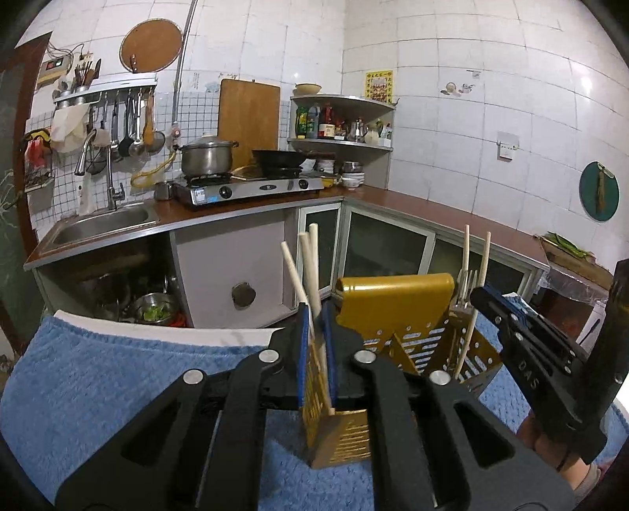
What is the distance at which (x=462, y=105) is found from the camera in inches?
44.49

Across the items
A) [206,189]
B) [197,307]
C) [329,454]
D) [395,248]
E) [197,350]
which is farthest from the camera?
[395,248]

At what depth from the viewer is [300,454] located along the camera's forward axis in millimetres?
174

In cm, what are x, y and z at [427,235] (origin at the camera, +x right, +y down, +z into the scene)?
(50.7, -6.9, 101.2)

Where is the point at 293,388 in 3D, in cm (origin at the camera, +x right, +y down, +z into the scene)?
(-0.6, 4.2, 6.5)

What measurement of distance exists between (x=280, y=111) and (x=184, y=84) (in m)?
0.703

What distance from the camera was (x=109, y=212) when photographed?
0.817 m

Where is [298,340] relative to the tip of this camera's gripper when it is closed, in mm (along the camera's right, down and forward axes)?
(-6, -1, -43)

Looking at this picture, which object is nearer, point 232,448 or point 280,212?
point 232,448

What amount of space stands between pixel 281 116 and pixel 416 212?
1.113 meters

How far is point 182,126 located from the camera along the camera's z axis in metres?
1.076

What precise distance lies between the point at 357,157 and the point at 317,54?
0.944 m

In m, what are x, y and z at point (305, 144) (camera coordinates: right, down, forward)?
(-0.065, -0.785, 1.681)

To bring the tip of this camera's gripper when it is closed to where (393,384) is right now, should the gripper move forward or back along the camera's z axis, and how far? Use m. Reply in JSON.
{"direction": "back", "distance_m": 0.069}

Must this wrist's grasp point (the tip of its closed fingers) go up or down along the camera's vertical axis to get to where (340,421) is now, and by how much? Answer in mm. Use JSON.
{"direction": "down", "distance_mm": 63}

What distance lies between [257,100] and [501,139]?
60.76 inches

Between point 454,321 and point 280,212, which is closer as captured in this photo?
point 454,321

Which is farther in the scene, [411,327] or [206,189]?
[206,189]

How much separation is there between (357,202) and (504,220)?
95.2 centimetres

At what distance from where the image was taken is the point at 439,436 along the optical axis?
4.5 cm

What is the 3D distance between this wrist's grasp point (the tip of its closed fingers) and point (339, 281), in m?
0.050

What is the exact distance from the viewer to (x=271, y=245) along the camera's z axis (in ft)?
3.857

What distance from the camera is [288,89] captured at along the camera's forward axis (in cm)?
144.6

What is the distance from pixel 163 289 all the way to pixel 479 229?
156.9cm

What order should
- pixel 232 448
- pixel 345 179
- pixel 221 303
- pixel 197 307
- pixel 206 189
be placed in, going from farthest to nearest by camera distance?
pixel 345 179
pixel 221 303
pixel 197 307
pixel 206 189
pixel 232 448

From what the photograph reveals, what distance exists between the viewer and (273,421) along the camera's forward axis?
20.7cm

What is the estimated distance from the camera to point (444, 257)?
3.286 ft
